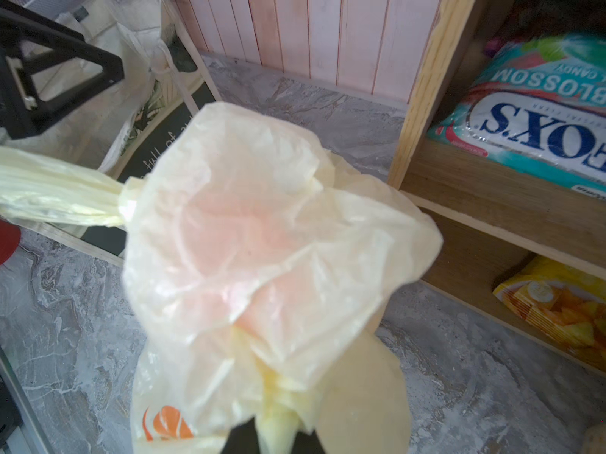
the candy bag at 559,117/the spot at 173,44 closer to camera - The candy bag at 559,117
depth at the spot at 13,423 - 32 cm
3D distance between the candy bag at 559,117 and the twisted handle at 19,185 - 29 cm
